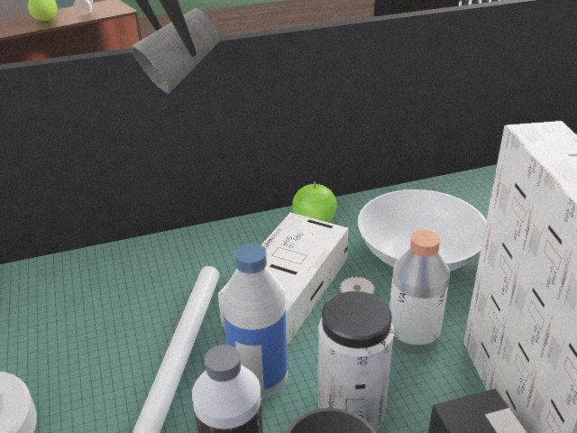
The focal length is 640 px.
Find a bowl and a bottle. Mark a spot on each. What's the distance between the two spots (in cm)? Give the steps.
Bowl: pixel (422, 212), depth ~ 91.5 cm
Bottle: pixel (257, 318), depth ~ 60.8 cm
Gap in the image plane ~ 24.4 cm
Depth gap = 91.5 - 60.8 = 30.7 cm
Distance = sqrt(gap in the image plane**2 + depth gap**2) = sqrt(24.4**2 + 30.7**2) = 39.2 cm
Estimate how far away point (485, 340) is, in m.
0.667
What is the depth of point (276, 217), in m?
0.951
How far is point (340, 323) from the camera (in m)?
0.567
